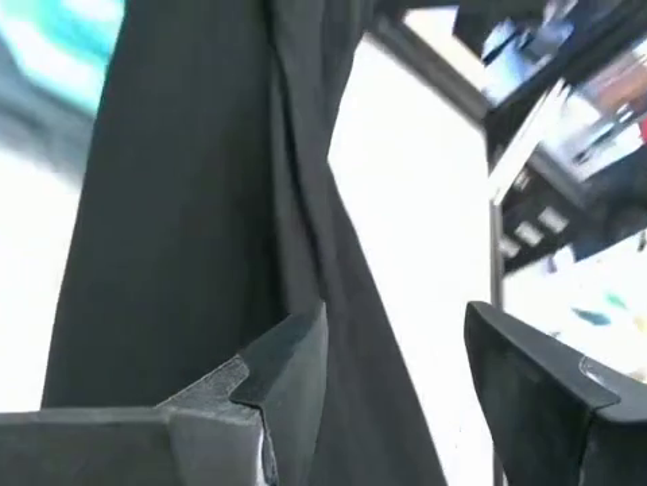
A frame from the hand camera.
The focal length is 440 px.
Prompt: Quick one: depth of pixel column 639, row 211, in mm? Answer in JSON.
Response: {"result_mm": 584}

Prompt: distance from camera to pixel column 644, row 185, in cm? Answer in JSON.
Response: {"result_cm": 57.0}

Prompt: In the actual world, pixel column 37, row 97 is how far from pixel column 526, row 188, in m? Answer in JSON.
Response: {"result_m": 0.567}

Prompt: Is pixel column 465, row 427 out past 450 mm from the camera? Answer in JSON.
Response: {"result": false}

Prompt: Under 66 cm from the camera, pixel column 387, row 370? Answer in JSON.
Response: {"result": true}

